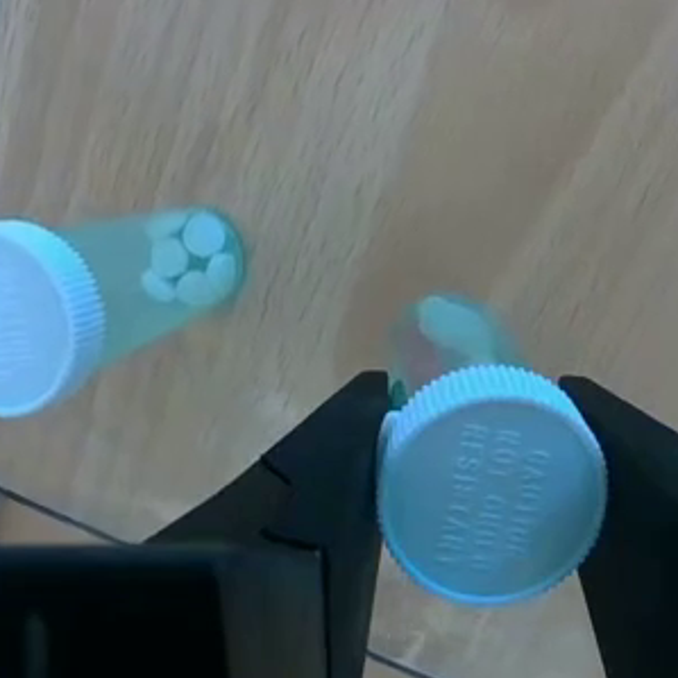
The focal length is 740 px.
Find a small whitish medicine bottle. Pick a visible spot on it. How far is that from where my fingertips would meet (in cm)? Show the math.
Where the fingertips would meet: at (480, 411), depth ≈ 11.0 cm
Small whitish medicine bottle: at (493, 470), depth ≈ 8.2 cm
Forward = object depth − fingertip depth = 8.2 − 11.0 = -2.8 cm
Right of the fingertips ≈ -0.1 cm
Down from the fingertips ≈ 0.2 cm
Total distance = √(forward² + right² + down²) = √((-2.8)² + (-0.1)² + 0.2²) = 2.8 cm
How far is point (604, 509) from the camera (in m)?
0.082
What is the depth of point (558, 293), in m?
0.143
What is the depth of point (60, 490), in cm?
17.3
